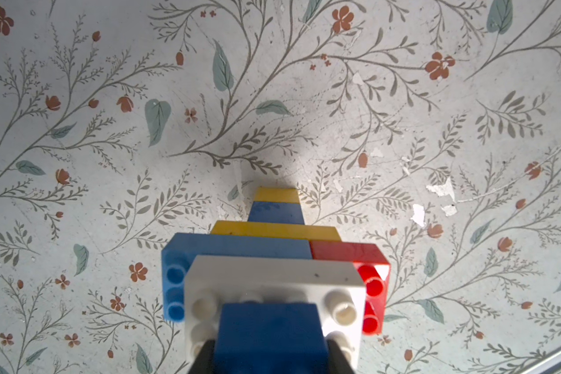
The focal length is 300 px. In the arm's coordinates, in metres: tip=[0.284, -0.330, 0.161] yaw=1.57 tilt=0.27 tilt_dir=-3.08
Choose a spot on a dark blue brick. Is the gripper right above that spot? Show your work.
Dark blue brick: pixel (270, 357)
Going straight down, the gripper lands at: (266, 355)
Gap right in the image ≈ 0.002 m
Gap up in the image ≈ 0.013 m
Image right, in the arm's axes = (cos(yaw), sin(yaw)) = (cos(1.57), sin(1.57)) = (0.001, 1.000)
Image up, in the arm's axes = (-sin(yaw), cos(yaw)) = (-1.000, 0.001)
Move = gap right × image right + gap up × image up = 0.002 × (0.001, 1.000) + 0.013 × (-1.000, 0.001) = (-0.013, 0.002) m
Goal = tip + move = (0.284, -0.330) + (-0.013, 0.002) = (0.271, -0.328) m
Length of the move = √((-0.013)² + 0.002²) = 0.013 m
Lined up (within 0.02 m)? 0.013 < 0.02, so yes
